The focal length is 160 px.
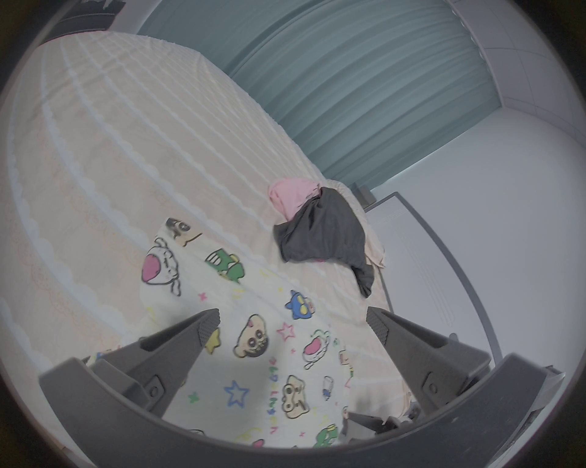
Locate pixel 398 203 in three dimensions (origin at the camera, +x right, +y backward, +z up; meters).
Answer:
(0.882, -1.153, 0.251)

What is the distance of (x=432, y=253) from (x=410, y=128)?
48.21 inches

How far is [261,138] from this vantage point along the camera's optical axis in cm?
53.3

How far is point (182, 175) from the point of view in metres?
0.195

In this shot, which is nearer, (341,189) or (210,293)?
(210,293)

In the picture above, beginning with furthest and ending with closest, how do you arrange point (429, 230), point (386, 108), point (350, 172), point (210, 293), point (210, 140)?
1. point (350, 172)
2. point (386, 108)
3. point (429, 230)
4. point (210, 140)
5. point (210, 293)

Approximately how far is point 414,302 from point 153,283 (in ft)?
3.216

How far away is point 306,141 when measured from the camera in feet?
4.205

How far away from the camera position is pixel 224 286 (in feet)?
0.488

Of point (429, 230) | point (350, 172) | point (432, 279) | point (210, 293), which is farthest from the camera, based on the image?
point (350, 172)

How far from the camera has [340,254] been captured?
0.406 meters

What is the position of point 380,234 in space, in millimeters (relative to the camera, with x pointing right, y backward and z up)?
(660, -1098, 0)

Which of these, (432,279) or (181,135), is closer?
(181,135)

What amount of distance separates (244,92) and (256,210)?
103.5 centimetres

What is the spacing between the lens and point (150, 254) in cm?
10.7

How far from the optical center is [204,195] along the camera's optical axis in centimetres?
21.2

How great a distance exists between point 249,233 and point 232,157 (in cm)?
19.5

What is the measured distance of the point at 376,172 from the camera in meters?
1.480

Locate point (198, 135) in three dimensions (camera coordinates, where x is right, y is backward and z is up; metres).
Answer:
(-0.192, -0.261, 0.203)

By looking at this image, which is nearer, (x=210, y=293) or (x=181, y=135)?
(x=210, y=293)

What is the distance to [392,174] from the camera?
1.425 meters

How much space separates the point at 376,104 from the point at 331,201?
1339 millimetres

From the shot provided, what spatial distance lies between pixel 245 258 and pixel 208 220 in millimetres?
73
